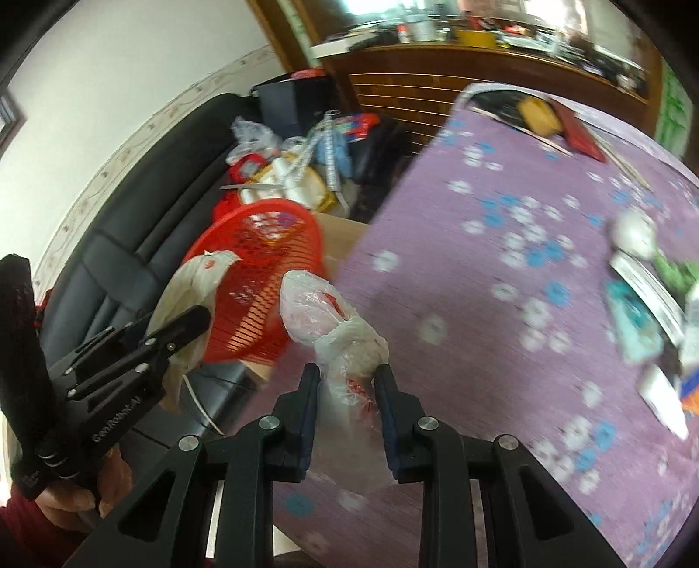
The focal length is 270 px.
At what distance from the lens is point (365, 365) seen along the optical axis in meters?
0.110

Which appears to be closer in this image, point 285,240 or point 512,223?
point 512,223

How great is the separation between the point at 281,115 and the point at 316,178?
1.374 ft

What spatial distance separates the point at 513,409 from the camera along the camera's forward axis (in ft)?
0.526

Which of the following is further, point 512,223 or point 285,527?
point 512,223

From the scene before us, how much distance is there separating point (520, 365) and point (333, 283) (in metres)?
0.188

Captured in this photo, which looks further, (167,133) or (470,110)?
(167,133)

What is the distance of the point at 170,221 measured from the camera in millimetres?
847

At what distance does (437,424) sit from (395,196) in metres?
0.281

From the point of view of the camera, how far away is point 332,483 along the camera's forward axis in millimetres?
171

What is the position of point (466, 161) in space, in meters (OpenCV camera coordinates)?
(0.159, -0.183, 0.291)

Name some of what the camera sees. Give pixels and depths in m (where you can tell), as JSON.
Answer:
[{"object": "red basket", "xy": [257, 280]}, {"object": "purple flowered table", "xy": [502, 283], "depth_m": 0.210}, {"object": "wrapper", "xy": [187, 289], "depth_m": 0.168}]

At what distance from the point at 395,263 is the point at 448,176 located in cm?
14.6

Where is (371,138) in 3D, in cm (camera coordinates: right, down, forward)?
(9.2, -56.0, 80.1)

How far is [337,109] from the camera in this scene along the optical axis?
98.1 centimetres

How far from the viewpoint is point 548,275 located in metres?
0.196

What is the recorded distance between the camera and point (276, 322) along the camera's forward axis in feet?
0.736

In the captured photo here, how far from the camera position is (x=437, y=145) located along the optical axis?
32.0 centimetres
